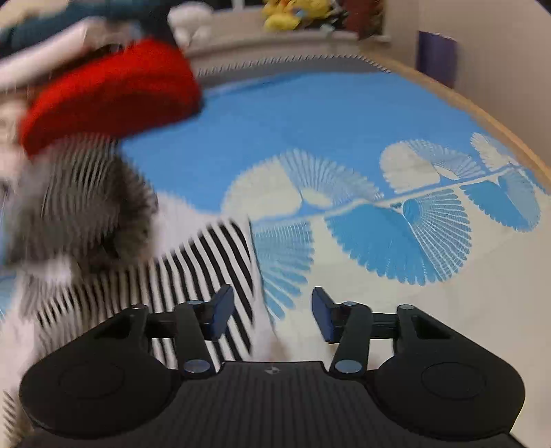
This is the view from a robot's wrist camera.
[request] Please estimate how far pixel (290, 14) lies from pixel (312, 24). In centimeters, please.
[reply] about 12.2 centimeters
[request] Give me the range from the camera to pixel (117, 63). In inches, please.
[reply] about 19.6 inches
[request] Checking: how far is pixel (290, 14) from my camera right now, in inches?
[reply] about 34.9 inches
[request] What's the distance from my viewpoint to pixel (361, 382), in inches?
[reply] about 2.1 inches
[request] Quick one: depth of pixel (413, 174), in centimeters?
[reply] about 43.2 centimeters
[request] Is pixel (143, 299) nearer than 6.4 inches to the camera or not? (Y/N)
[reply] N
